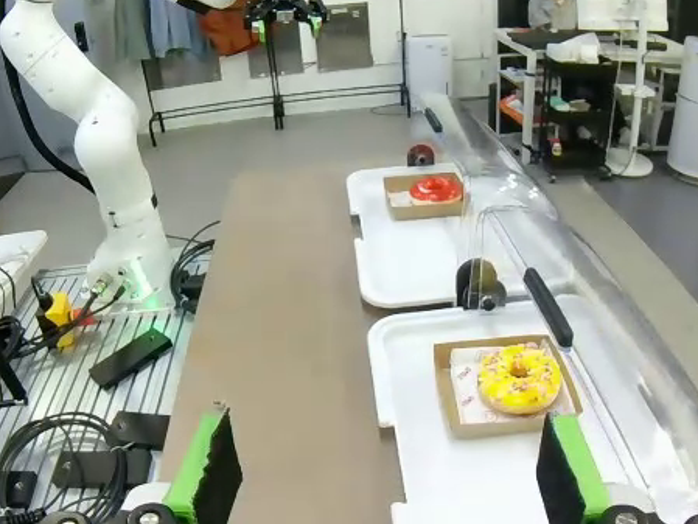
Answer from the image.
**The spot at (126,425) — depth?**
Approx. 31.3 in.

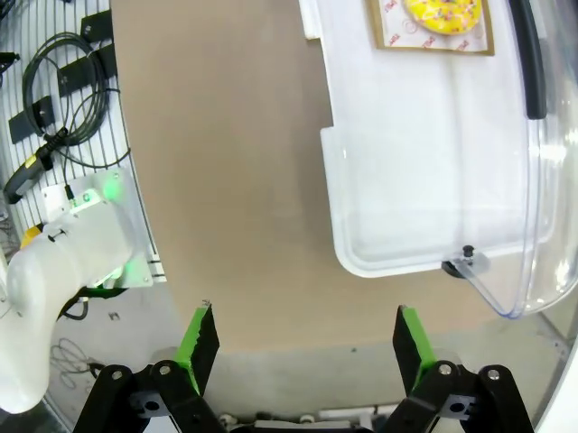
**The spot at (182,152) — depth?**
Approx. 15.0 in.

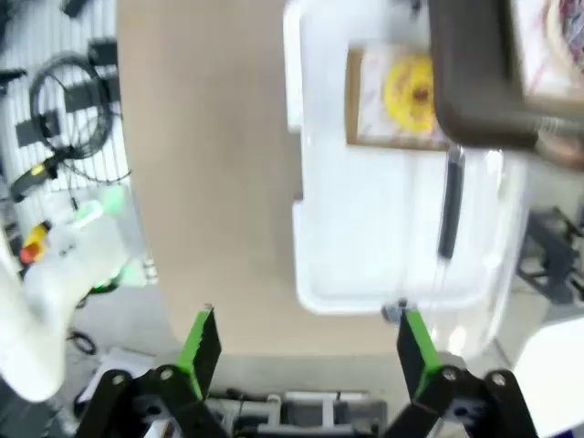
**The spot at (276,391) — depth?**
Approx. 77.5 in.

